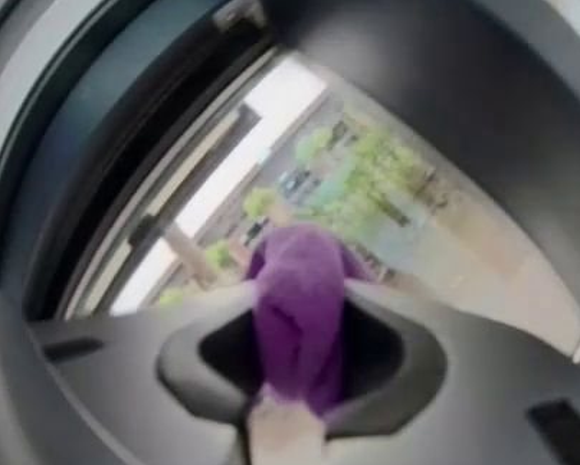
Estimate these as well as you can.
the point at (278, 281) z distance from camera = 3 in
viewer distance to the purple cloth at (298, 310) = 3 in
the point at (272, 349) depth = 3 in
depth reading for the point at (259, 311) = 3 in
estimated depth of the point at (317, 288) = 3 in
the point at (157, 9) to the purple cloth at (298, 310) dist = 8 in
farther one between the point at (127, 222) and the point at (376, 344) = the point at (127, 222)
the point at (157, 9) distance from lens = 4 in
